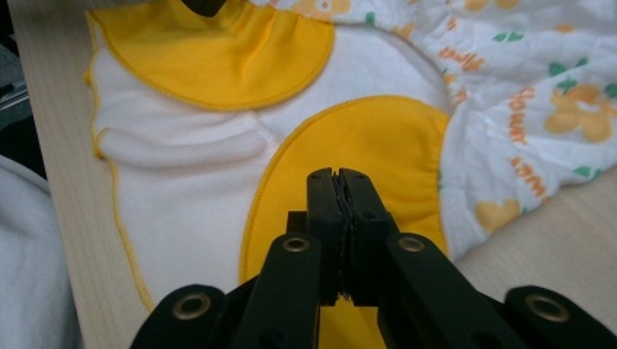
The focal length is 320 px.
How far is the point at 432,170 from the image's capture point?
128mm

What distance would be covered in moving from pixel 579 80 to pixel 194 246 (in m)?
0.175

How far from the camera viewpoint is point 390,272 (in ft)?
0.220

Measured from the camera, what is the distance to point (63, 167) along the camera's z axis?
0.158m

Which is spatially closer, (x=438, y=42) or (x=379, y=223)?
(x=379, y=223)

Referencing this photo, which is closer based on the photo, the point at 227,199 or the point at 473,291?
the point at 473,291

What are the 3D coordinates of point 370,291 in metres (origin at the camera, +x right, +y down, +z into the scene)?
(0.015, 0.028, 0.076)

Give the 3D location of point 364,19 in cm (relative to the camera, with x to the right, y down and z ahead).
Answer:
(3.1, -8.4, 17.1)

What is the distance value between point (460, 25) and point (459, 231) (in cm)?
10.5

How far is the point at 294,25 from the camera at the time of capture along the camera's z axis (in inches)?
6.92

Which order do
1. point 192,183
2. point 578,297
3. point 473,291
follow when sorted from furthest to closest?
point 192,183
point 578,297
point 473,291

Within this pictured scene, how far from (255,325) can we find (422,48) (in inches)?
6.11

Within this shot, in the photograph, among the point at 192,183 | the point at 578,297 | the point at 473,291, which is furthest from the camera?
the point at 192,183

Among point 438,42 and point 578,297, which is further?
point 438,42

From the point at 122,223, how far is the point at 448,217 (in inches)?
5.43

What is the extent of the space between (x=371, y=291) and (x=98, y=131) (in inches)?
6.42

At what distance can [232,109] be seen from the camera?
159 mm

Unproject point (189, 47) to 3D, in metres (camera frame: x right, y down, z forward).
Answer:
(-0.065, -0.070, 0.174)

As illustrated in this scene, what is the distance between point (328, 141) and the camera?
139 millimetres

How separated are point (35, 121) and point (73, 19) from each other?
8.1cm

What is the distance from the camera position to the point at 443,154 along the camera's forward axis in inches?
5.00

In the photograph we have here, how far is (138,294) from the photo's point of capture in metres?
0.127

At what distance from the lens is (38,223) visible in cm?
16.9
